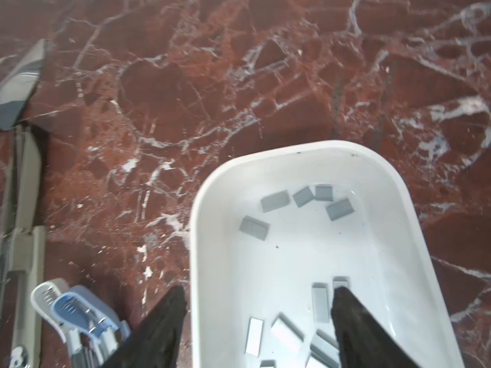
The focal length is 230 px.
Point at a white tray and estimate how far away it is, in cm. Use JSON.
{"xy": [292, 151], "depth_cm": 18.5}
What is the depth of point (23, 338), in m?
0.242
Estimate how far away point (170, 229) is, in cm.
25.7
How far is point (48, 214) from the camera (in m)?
0.294
